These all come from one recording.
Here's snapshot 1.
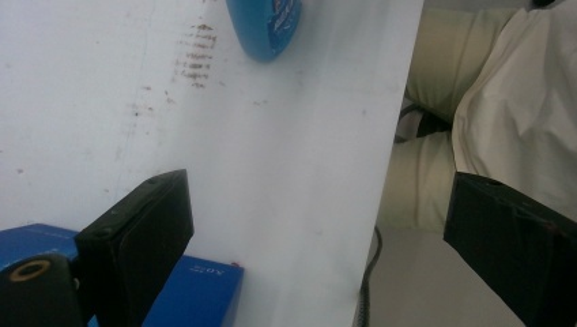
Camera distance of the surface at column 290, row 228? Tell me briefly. Roughly 33.5cm.
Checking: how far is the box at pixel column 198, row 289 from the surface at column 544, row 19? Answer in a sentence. It's about 57.3cm.
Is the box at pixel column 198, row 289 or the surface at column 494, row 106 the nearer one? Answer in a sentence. That would be the box at pixel column 198, row 289.
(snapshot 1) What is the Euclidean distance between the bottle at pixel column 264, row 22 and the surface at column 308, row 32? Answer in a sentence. The distance is about 10.8cm.
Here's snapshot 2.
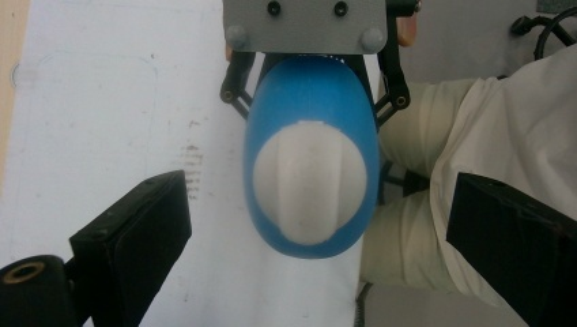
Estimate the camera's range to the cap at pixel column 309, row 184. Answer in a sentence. The camera is 8.8cm from the cap at pixel column 309, row 184.
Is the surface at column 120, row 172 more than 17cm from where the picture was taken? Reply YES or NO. YES
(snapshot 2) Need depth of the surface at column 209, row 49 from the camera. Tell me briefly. Close to 40.3cm.
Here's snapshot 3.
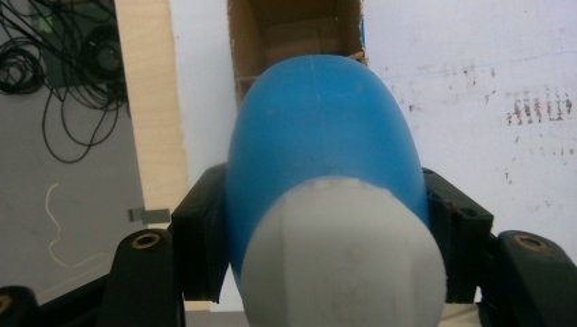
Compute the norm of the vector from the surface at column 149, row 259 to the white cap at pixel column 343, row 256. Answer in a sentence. I'd say 4.1cm.
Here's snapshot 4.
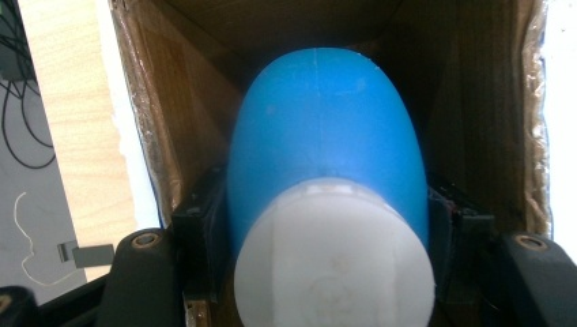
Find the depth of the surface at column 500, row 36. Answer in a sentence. The depth is 7.4cm.
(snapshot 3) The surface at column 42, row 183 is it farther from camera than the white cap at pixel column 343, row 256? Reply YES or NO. YES
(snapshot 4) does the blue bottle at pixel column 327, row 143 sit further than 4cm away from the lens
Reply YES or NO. YES
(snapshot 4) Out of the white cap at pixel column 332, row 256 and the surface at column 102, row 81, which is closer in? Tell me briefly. Should be the white cap at pixel column 332, row 256.
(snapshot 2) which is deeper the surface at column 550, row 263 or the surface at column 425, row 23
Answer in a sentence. That would be the surface at column 425, row 23.
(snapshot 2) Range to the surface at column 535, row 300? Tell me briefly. 6.7cm, roughly.
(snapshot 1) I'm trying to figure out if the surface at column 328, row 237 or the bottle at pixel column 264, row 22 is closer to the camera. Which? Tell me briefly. Going with the bottle at pixel column 264, row 22.
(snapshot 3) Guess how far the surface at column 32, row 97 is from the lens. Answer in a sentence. The depth is 126.7cm.
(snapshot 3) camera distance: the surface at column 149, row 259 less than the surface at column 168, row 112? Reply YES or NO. YES
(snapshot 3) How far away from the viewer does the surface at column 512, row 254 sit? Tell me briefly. Roughly 6.4cm from the viewpoint.
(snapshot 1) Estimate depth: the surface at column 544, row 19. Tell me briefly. 42.0cm, roughly.
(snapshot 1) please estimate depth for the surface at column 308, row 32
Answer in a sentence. Its depth is about 33.4cm.
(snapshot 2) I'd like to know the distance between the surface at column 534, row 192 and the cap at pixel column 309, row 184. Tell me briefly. Roughly 42.1cm in a straight line.
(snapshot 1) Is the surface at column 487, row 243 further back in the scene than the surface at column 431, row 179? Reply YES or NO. NO
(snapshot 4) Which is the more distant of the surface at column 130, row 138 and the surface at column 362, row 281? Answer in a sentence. I think the surface at column 130, row 138.
